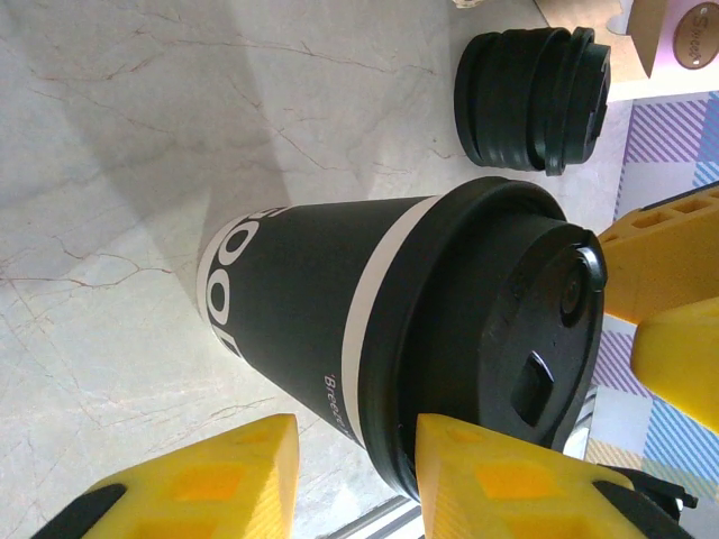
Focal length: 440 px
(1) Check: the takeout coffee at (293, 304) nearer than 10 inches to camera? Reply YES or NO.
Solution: YES
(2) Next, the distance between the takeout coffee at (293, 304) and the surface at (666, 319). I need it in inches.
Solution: 3.3 inches or so.
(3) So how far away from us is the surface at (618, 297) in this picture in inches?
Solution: 5.4 inches.
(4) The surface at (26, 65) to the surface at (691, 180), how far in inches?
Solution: That's roughly 30.3 inches.
